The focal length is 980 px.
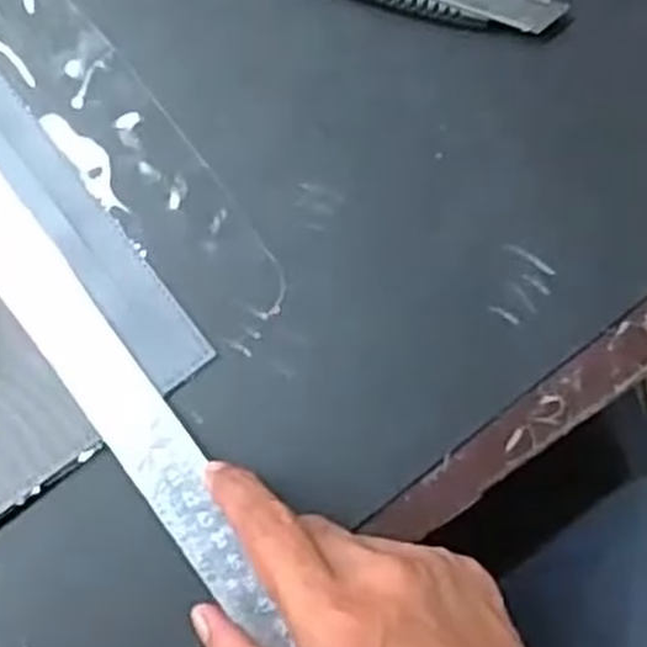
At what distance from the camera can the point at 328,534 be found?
369mm

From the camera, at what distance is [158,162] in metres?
0.423

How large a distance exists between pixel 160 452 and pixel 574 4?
0.273 meters

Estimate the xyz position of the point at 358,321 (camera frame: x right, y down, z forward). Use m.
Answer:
(0.014, -0.002, 0.416)

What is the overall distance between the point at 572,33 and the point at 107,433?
0.271 metres

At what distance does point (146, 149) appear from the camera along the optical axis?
423mm

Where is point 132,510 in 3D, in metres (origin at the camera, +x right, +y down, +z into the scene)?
(-0.077, 0.074, 0.395)

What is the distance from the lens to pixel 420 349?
416mm

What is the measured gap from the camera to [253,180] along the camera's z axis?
425 mm

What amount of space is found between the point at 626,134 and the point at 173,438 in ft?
0.785

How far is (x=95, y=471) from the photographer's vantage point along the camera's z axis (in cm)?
39.5

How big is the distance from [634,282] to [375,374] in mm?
118

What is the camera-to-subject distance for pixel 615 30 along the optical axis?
446 mm

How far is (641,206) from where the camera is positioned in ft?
1.422

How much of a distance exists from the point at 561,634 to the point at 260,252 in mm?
238

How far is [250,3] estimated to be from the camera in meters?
0.436

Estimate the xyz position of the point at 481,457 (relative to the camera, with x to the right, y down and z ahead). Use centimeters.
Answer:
(6.4, 5.5, 41.6)
